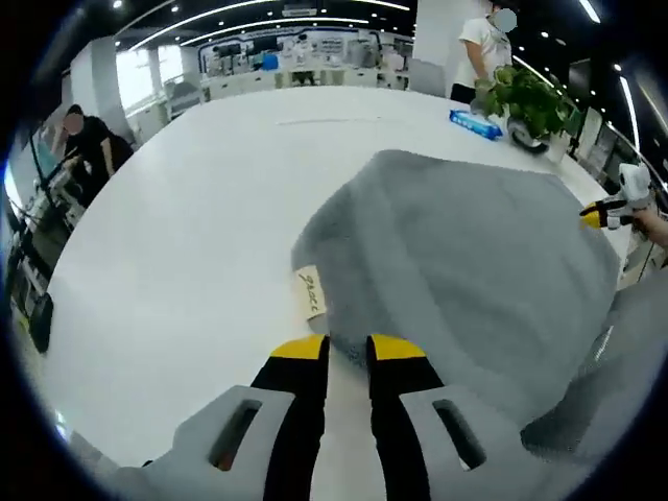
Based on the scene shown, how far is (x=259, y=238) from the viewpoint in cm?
20.0

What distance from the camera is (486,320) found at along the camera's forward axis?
14.7 cm

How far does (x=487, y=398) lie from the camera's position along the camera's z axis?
10.4 centimetres

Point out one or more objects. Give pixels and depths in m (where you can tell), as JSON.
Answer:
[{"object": "white table", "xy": [177, 240], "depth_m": 0.195}, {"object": "small white label", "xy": [310, 292]}, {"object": "person", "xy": [485, 47]}, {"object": "grey towel", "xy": [470, 260], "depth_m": 0.189}]

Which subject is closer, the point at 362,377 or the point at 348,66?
the point at 362,377

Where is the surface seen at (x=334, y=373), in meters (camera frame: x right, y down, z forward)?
(-0.005, 0.083, 0.125)

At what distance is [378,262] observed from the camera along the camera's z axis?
17.7 cm

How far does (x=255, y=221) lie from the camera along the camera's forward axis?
0.705ft

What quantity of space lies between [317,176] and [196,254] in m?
0.172

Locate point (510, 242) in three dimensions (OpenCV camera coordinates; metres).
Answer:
(0.201, -0.002, 0.208)

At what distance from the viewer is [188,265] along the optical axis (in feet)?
0.572

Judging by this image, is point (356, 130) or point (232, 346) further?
point (356, 130)

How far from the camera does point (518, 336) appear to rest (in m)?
0.134

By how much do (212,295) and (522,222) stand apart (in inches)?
14.88

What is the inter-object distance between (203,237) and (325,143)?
25.1 cm

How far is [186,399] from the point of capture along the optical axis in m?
0.098

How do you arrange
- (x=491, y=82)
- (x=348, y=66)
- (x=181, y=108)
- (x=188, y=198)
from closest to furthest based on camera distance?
1. (x=188, y=198)
2. (x=491, y=82)
3. (x=181, y=108)
4. (x=348, y=66)

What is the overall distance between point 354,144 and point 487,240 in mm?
258
